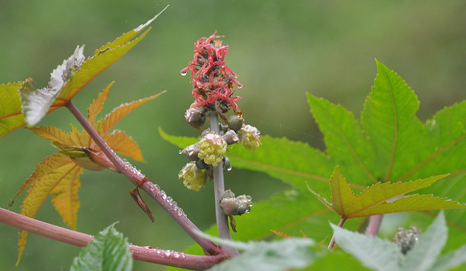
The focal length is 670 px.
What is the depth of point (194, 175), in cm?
35.6
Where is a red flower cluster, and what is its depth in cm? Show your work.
Pixel: (212, 77)
Endpoints: (204, 37), (220, 113)
Size in the image = sqrt((220 - 204)^2 + (113 - 37)^2) = 78 px
True size: about 4.1 cm
Depth = focal length * true size / size in the image = 670 * 4.1 / 78 = 35.2 cm
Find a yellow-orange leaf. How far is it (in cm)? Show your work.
Pixel: (384, 197)
Endpoints: (311, 190), (465, 206)
Size in the image = sqrt((465 - 311)^2 + (206 - 190)^2) = 155 px
True size: about 8.1 cm
Depth = focal length * true size / size in the image = 670 * 8.1 / 155 = 35.0 cm
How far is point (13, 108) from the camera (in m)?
0.358
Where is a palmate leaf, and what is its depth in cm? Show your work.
Pixel: (276, 162)
Endpoints: (161, 135), (364, 187)
Size in the image = sqrt((364 - 161)^2 + (187 - 135)^2) = 210 px
True size: about 15.5 cm
Depth = focal length * true size / size in the image = 670 * 15.5 / 210 = 49.5 cm
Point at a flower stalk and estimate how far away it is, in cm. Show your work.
Pixel: (218, 134)
Endpoints: (212, 34), (231, 252)
Size in the image = sqrt((231 - 212)^2 + (252 - 34)^2) = 219 px
True size: about 11.5 cm
Depth = focal length * true size / size in the image = 670 * 11.5 / 219 = 35.2 cm
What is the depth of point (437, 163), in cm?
47.2
